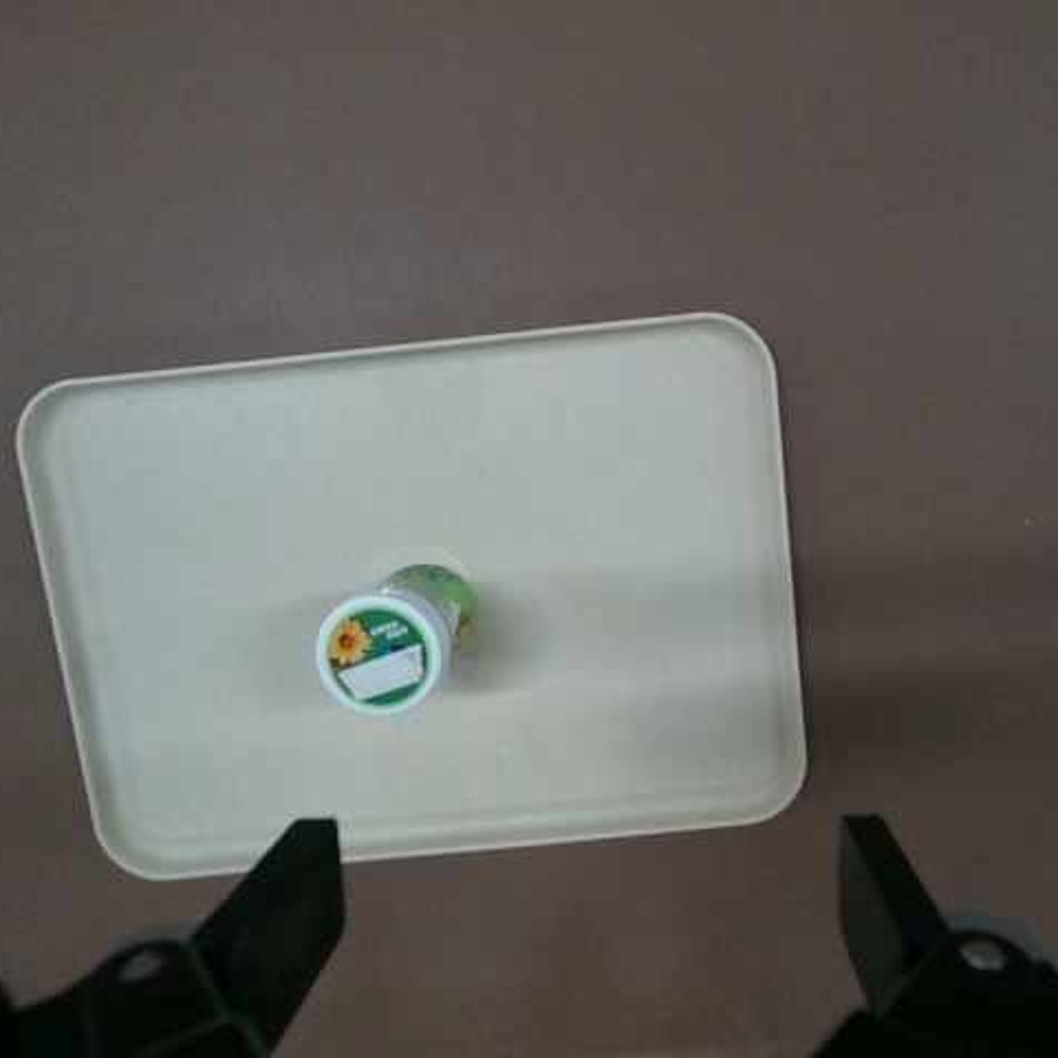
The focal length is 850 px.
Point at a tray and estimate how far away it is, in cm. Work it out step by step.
Pixel: (618, 463)
Opposite edges: (56, 639), (790, 562)
Size in pixels = √((790 − 56)² + (639 − 562)²) = 738 px
Real size ≈ 38.7 cm
Distance from the camera = focal length × real size / size in pixels = 850 × 38.7 / 738 = 44.6 cm
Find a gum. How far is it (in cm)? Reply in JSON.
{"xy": [393, 646], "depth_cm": 34.4}
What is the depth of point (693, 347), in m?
0.427
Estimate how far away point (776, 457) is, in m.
0.434
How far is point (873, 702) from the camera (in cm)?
45.4
